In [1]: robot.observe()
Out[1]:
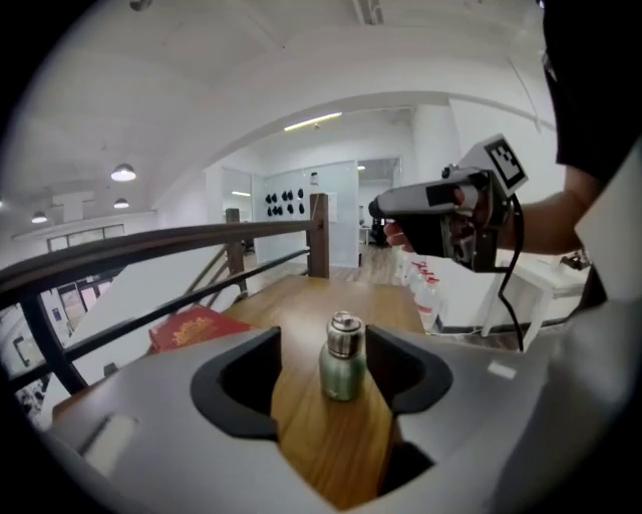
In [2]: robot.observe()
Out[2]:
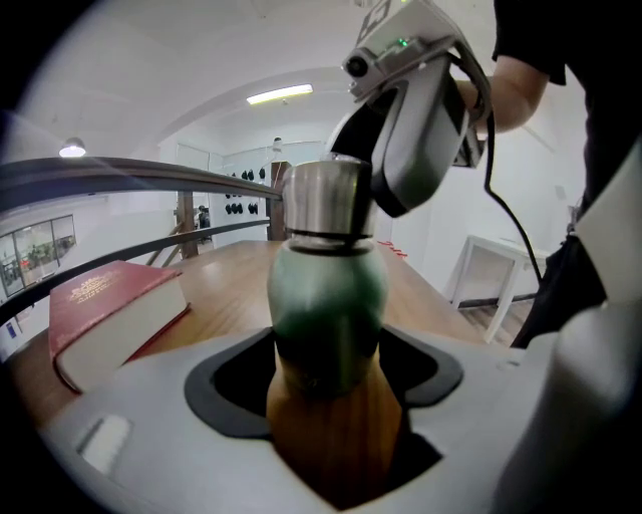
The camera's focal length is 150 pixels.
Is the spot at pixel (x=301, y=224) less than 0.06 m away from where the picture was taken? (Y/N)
N.

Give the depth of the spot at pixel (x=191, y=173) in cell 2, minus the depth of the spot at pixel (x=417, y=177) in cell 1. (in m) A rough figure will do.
-1.9

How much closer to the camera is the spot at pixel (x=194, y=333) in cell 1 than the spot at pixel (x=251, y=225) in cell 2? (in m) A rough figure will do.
0.6

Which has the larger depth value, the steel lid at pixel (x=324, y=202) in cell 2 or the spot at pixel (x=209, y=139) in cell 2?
spot at pixel (x=209, y=139) in cell 2

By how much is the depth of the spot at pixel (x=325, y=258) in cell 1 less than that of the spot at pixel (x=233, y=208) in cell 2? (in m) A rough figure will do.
1.7

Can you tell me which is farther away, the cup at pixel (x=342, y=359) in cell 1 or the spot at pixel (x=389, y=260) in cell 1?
spot at pixel (x=389, y=260) in cell 1

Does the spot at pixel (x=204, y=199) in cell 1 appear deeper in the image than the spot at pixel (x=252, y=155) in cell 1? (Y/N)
N.

